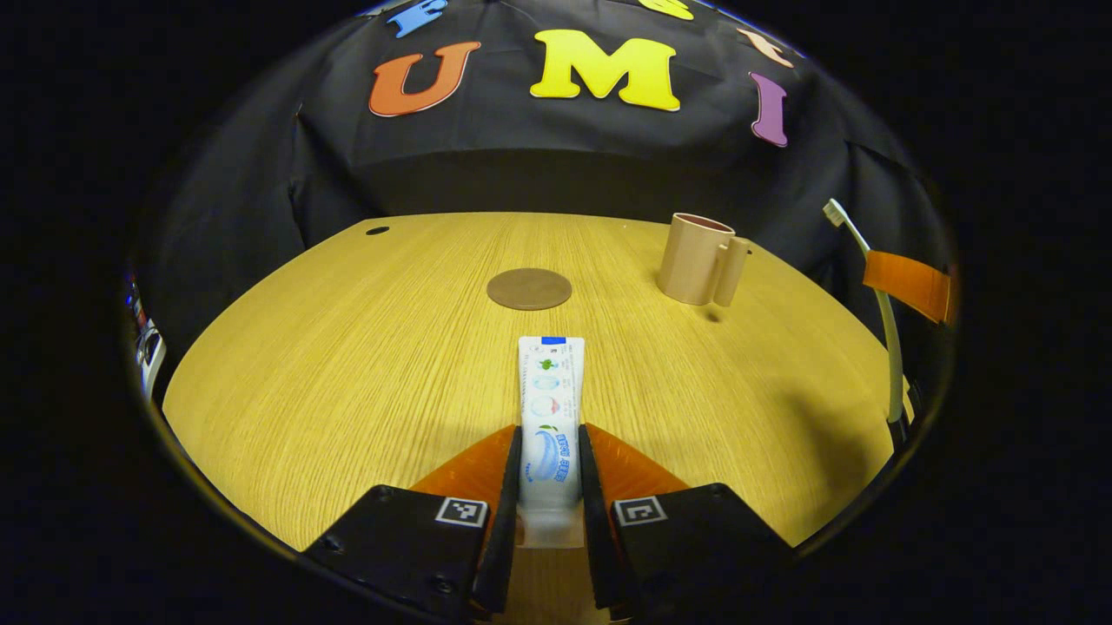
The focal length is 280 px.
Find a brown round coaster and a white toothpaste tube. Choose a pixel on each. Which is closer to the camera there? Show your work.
Brown round coaster: pixel (529, 288), depth ≈ 29.3 cm
White toothpaste tube: pixel (549, 408), depth ≈ 14.1 cm
Comparison: 14.1 < 29.3
Closer to the camera: white toothpaste tube
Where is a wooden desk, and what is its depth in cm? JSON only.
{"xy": [347, 347], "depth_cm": 19.7}
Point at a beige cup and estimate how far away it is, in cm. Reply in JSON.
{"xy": [692, 259], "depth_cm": 26.1}
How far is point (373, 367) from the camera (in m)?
0.184
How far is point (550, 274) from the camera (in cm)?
32.3
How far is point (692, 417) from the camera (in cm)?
16.5
